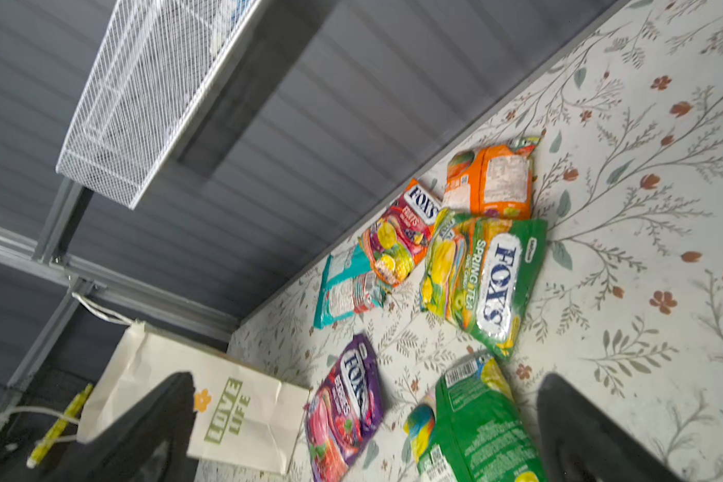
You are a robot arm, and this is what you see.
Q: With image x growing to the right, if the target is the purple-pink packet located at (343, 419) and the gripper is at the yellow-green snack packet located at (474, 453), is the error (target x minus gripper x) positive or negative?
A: negative
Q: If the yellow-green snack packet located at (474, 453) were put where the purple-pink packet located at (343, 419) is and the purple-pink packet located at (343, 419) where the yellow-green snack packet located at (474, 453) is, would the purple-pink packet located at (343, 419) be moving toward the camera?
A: yes
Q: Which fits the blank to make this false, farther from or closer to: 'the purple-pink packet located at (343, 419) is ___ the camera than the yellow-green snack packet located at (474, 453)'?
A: closer to
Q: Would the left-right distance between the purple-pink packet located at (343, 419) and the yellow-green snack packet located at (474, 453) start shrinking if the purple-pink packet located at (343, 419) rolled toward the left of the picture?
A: no
